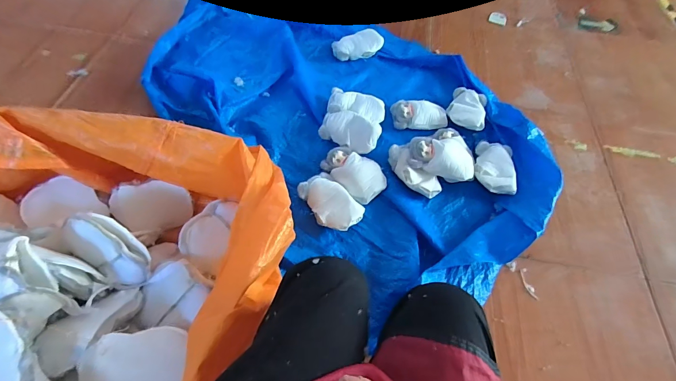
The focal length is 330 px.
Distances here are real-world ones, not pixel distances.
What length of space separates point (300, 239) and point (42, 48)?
1.166 meters

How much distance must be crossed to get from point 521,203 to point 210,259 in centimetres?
80.4

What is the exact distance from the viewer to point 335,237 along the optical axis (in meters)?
0.887

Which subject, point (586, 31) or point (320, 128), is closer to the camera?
point (320, 128)

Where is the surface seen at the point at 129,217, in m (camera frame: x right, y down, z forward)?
(-0.502, 0.066, 0.806)

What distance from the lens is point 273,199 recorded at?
65.8 centimetres

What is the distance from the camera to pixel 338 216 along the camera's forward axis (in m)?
0.850

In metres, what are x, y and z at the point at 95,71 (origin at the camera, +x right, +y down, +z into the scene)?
(-0.834, -0.411, 1.151)

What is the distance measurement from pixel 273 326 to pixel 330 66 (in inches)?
39.23

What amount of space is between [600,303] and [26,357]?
117.3 cm

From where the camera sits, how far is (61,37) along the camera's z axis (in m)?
1.212

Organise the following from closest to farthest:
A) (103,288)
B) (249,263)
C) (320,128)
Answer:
(249,263) → (103,288) → (320,128)

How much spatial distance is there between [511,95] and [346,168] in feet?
2.420

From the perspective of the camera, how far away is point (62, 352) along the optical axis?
559 millimetres

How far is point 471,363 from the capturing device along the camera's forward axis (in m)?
0.419

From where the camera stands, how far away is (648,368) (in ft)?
2.575

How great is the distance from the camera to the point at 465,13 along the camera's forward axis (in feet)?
4.580

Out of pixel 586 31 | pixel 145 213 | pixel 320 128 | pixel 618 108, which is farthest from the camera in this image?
pixel 586 31

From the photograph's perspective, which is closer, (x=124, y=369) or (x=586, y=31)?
(x=124, y=369)

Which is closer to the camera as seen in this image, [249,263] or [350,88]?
[249,263]

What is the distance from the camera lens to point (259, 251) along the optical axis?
1.905ft

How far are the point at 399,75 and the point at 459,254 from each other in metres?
0.686

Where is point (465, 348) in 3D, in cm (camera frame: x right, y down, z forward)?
(16.8, 20.7, 43.8)
